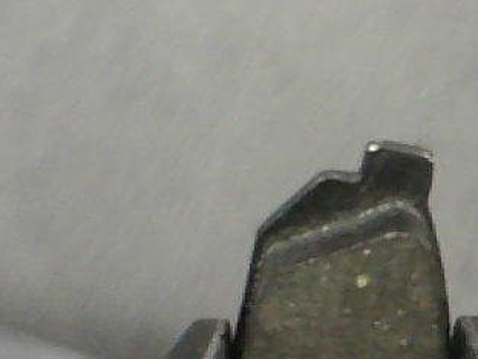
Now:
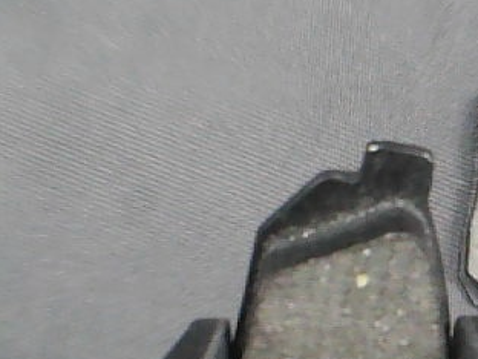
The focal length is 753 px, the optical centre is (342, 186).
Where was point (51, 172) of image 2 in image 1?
[222, 58]
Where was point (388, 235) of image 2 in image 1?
moved
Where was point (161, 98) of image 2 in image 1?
[294, 11]
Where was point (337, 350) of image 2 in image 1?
moved
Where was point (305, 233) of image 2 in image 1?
moved
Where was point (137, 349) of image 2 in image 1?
[288, 159]
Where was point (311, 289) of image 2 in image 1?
moved
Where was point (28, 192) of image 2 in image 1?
[207, 71]
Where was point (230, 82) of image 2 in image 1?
out of view
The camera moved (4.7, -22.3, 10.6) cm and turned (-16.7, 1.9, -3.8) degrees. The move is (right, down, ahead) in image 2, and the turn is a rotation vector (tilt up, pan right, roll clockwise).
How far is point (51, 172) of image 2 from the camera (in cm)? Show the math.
In image 1: (222, 58)
Lens distortion: small
Without the rotation = (222, 58) rotated by (16.7, -1.9, 3.8) degrees = (200, -198)
Disparity in y = -198 - 172 = -370 px
Pixels from centre = -198 - 186 = -384 px
Depth = (focal length × move down - pixels from centre × move ahead) / disparity = (753 × (-22.3) - (-384) × 10.6) / (-370) = (-16791.9 - (-4070.4)) / (-370) = -12721.5 / (-370) = 34.4 cm
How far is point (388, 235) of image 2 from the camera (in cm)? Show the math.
In image 1: it moved, so can't triangulate
Estimated depth ≈ 12.7 cm
